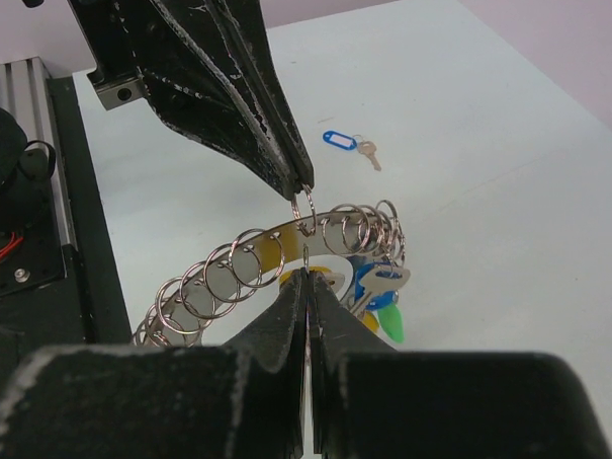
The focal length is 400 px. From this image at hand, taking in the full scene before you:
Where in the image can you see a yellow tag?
[327, 274]

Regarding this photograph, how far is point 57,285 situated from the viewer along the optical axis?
0.41m

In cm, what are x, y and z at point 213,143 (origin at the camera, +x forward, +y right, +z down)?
(16.8, -3.9, -3.6)

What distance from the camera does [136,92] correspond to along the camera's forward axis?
0.18 m

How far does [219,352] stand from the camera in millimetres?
34

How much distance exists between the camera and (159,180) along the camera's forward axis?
1.635ft

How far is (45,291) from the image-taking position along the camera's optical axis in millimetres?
410

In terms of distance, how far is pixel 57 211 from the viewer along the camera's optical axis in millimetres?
464

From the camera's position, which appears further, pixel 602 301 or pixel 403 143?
pixel 403 143

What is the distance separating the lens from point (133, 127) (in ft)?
1.80

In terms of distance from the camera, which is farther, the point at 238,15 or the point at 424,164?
the point at 424,164

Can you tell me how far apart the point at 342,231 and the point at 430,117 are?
1.523 feet

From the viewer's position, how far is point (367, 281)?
0.661 ft

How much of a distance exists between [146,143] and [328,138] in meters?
0.25

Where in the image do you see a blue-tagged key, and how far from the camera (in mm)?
[342,141], 542 mm

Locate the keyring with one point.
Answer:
(231, 265)

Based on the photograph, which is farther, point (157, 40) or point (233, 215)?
point (233, 215)

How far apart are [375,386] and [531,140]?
0.63m

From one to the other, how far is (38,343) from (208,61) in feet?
1.23

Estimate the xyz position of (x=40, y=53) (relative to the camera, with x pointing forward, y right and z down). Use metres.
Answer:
(0.620, -0.415, -0.275)
